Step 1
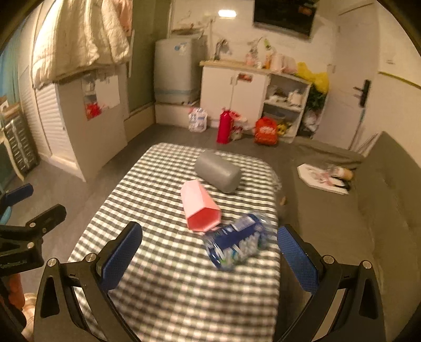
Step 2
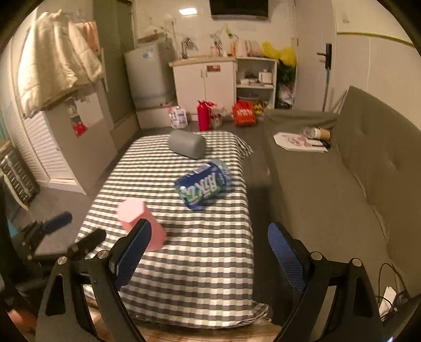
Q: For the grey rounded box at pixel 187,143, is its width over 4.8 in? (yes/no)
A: no
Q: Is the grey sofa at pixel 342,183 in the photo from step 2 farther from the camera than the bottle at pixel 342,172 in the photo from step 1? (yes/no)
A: no
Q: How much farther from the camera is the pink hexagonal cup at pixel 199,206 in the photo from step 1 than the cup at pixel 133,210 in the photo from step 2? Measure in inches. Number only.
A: 1.8
